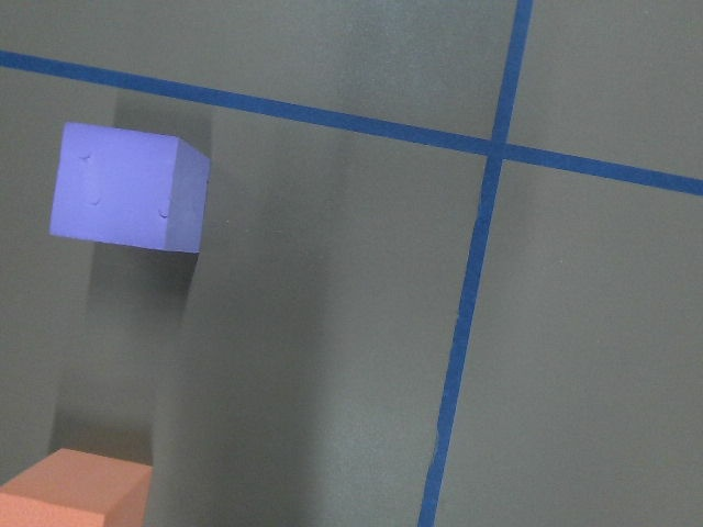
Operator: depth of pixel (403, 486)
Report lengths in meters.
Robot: That's 0.325 m.
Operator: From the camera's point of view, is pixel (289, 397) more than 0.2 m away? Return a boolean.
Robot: True
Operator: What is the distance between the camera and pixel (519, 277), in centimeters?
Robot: I'd say 32.5 cm.
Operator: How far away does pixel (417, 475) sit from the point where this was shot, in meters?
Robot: The depth is 0.325 m.
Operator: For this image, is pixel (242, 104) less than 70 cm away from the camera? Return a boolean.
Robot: True
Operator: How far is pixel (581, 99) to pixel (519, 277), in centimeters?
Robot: That's roughly 12.1 cm.
